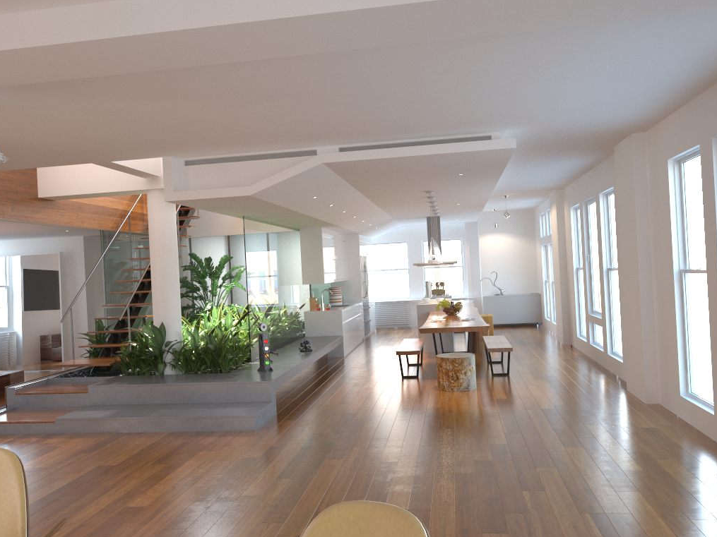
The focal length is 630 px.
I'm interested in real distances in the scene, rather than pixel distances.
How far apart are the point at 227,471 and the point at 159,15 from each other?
10.9 feet

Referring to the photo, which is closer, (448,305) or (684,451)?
(684,451)

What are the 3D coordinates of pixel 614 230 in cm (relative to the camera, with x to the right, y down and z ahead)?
(329, -49, 803)

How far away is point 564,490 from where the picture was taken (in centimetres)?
403

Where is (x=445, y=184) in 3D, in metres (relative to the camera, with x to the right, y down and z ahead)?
(1.11, -1.08, 8.02)

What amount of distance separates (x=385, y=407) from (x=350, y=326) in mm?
4942

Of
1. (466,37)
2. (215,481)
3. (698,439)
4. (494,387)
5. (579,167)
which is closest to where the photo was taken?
(466,37)

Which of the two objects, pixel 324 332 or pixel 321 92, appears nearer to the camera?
pixel 321 92

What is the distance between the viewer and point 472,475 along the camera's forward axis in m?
4.39

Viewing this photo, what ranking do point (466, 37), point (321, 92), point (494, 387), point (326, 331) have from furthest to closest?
point (326, 331) → point (494, 387) → point (321, 92) → point (466, 37)

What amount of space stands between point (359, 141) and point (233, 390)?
2.92 meters

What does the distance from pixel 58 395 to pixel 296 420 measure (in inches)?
109

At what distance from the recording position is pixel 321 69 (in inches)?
149

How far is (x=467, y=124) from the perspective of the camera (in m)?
5.47

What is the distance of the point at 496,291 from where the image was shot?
14922 mm

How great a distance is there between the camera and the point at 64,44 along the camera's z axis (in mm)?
2971

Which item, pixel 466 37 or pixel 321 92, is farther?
pixel 321 92

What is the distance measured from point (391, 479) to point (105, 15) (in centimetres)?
336

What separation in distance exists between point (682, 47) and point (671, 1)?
103 centimetres

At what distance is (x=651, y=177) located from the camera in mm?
6107

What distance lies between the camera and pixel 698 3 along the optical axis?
288cm

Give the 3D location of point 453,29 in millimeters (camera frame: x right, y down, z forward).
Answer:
(462, -1159, 3032)

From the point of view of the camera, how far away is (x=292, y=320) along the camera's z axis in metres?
10.2
